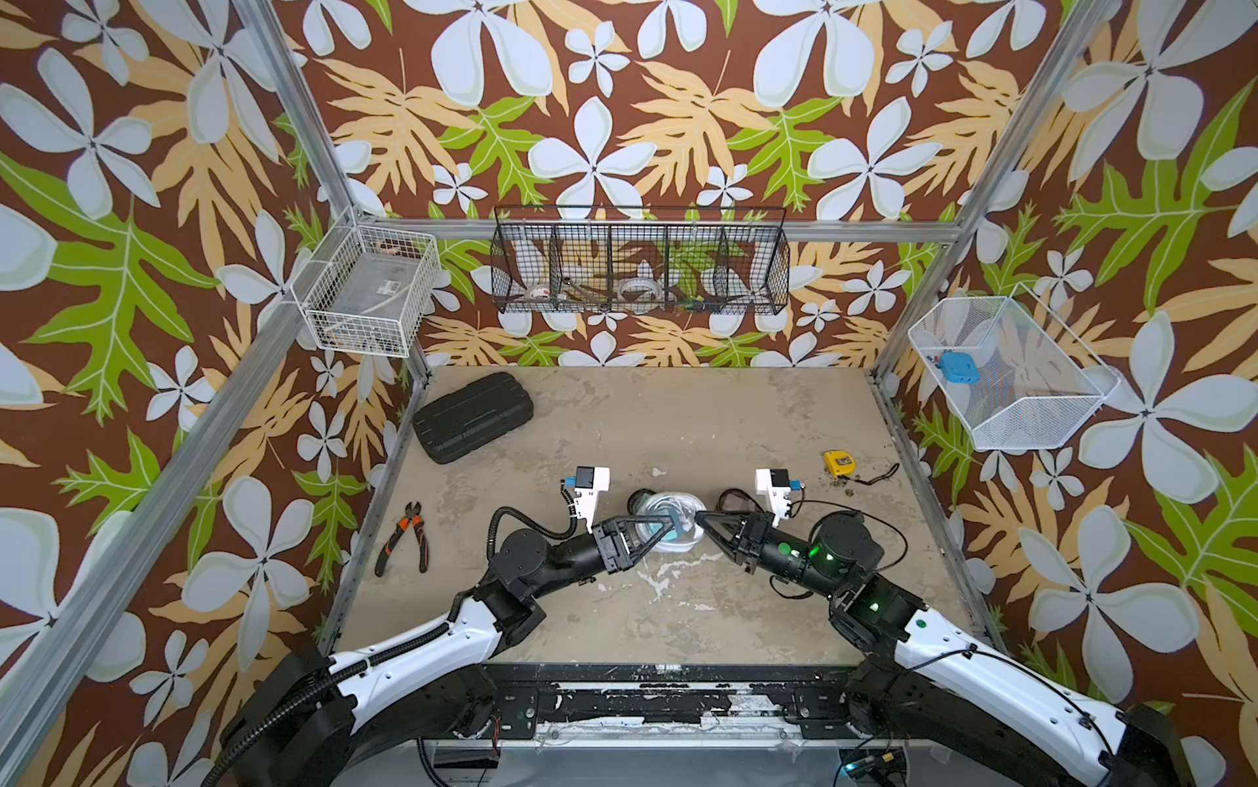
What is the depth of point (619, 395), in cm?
119.6
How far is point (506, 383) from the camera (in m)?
1.13
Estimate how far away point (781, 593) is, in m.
0.64
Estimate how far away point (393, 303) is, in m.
0.85
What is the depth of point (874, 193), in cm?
91.7
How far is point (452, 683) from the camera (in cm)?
63.7
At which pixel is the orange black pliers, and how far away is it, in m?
(412, 510), 0.976 m
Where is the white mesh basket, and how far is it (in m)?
(1017, 378), 0.831 m
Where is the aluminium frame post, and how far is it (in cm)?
(352, 208), 90.4 cm
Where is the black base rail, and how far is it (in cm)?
(821, 702), 76.6 cm
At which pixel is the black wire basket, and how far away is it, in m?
(711, 261), 0.992 m
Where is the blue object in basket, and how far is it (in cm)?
(961, 367), 87.0 cm
